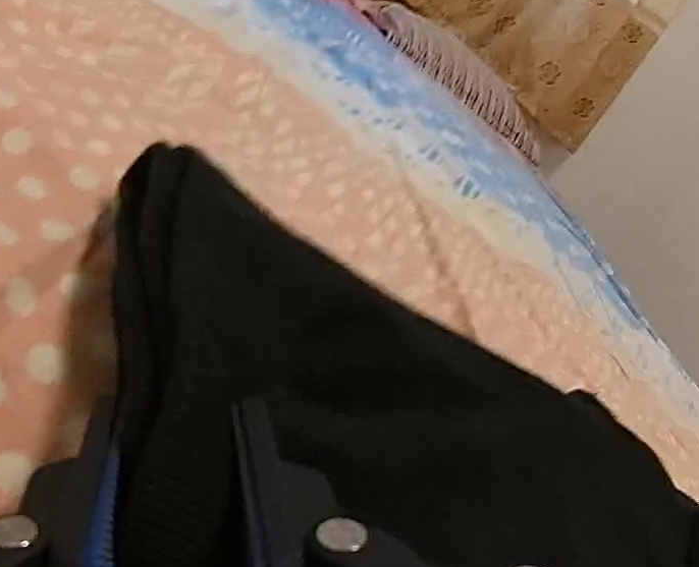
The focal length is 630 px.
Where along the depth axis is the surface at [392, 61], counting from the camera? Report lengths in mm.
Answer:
1153 mm
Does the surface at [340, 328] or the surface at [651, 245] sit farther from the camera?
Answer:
The surface at [651, 245]
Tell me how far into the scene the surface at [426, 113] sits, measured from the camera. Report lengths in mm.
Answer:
897 mm
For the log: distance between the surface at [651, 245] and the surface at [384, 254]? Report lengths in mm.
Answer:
2190 mm
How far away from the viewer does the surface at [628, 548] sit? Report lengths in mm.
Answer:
230 mm
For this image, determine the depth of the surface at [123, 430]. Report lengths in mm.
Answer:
108 mm
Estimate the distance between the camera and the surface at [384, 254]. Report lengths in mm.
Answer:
334 mm
